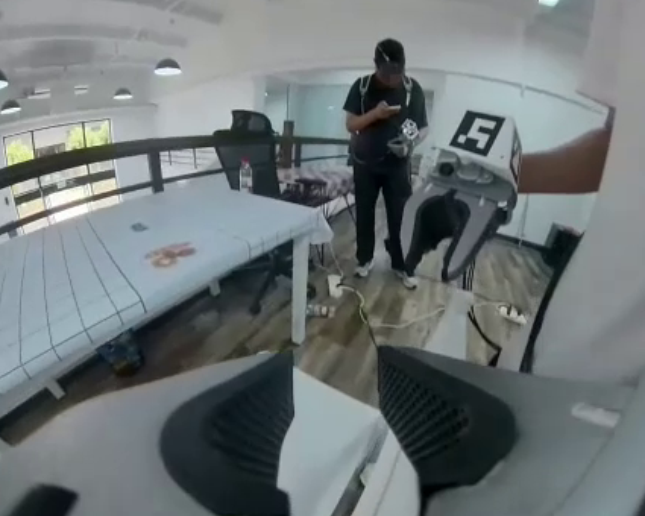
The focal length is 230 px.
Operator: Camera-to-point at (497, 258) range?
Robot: 2.40 meters
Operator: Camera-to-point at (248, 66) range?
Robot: 3.45 meters
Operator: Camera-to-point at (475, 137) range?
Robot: 0.21 meters
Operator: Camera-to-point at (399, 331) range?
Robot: 1.40 meters
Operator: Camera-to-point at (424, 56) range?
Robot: 2.44 meters
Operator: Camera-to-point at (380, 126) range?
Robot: 1.33 meters
